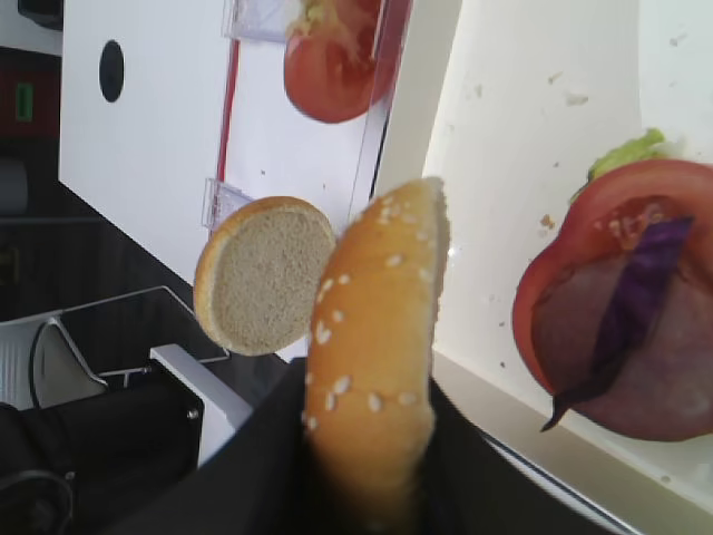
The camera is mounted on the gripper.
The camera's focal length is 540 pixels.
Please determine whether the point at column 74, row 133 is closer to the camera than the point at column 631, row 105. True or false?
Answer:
false
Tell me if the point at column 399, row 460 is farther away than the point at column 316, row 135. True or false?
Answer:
false
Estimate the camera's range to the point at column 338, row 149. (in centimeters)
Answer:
approximately 32.3 cm
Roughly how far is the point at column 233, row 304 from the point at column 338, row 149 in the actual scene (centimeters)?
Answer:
approximately 11.2 cm
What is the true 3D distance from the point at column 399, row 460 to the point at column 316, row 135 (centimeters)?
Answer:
approximately 28.0 cm
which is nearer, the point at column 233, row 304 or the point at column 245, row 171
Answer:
the point at column 233, row 304
